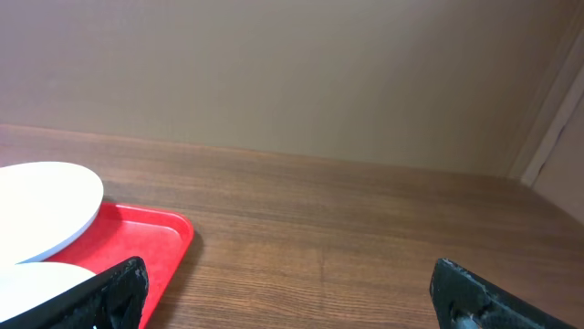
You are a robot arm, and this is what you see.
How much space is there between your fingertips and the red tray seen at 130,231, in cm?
Around 33.2 centimetres
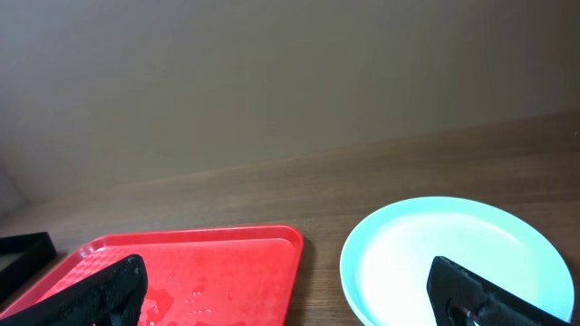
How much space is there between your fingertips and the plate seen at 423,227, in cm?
Around 28.7 centimetres
